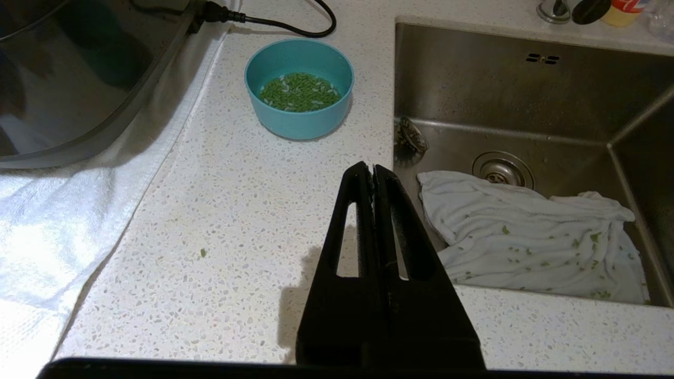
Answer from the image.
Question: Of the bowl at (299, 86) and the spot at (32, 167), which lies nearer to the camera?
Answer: The spot at (32, 167), it seems.

